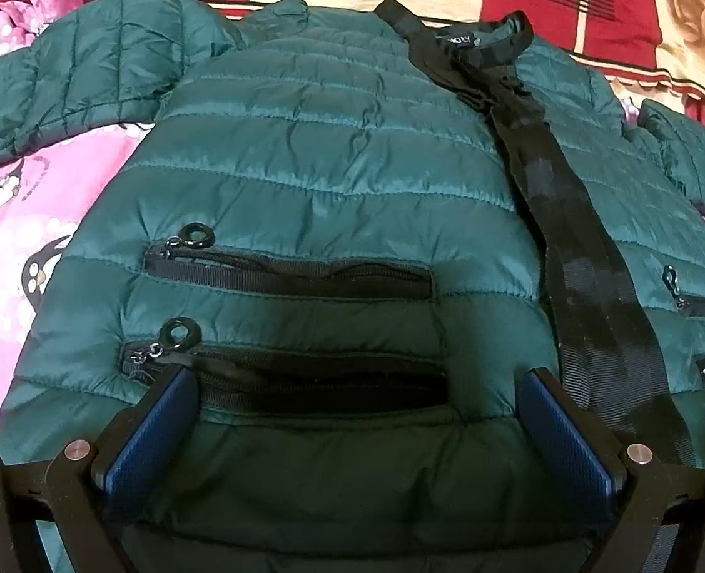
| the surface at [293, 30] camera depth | 13 inches |
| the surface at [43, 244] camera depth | 6 inches |
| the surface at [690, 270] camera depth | 7 inches |
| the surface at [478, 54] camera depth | 12 inches |
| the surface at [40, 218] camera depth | 6 inches |
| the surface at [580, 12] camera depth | 11 inches |
